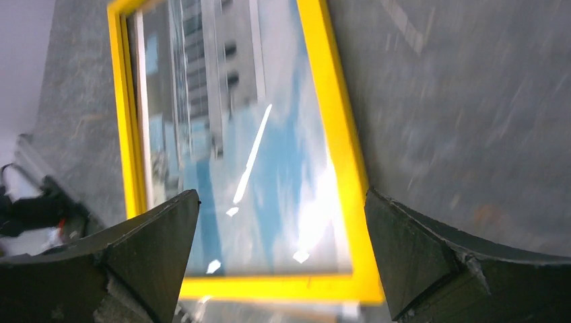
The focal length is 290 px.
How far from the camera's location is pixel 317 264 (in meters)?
0.274

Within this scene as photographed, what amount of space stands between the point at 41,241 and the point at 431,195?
0.766 m

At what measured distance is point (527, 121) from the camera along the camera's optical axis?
19.2cm

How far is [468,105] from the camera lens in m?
0.210

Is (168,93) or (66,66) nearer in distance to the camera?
(168,93)

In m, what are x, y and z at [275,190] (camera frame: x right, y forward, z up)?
(-0.009, 0.300, -0.028)

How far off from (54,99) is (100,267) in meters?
0.722

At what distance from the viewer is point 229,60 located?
1.086ft

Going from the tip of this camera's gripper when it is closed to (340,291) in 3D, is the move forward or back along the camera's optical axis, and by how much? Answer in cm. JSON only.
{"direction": "forward", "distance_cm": 8.5}

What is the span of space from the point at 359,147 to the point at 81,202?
537 millimetres

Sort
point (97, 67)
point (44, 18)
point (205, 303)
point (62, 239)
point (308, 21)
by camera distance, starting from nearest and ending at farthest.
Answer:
point (308, 21), point (205, 303), point (97, 67), point (62, 239), point (44, 18)

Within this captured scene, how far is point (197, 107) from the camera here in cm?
35.8

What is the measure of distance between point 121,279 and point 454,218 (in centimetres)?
21.8

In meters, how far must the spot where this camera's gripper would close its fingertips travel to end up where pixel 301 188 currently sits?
0.136

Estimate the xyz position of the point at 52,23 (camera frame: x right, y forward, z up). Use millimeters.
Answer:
(-499, 622, 301)

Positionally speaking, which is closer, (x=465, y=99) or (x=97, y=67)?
(x=465, y=99)

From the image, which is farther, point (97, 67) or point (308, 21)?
point (97, 67)

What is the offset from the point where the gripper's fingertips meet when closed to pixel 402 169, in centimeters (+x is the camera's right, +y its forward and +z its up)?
(9.7, 8.5, 1.1)

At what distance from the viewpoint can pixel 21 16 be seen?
62.7 centimetres

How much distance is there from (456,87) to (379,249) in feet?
0.508

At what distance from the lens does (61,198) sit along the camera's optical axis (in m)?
0.558

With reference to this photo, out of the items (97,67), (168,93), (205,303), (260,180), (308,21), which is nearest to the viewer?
(308,21)

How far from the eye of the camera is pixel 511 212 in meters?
0.196

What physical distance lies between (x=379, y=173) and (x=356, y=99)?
68 mm

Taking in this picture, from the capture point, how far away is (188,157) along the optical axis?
1.206 ft

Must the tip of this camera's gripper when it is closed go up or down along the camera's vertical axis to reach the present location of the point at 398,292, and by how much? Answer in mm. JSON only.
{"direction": "down", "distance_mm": 31}

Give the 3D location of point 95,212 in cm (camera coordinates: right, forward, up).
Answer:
(-33.1, 50.8, -8.9)
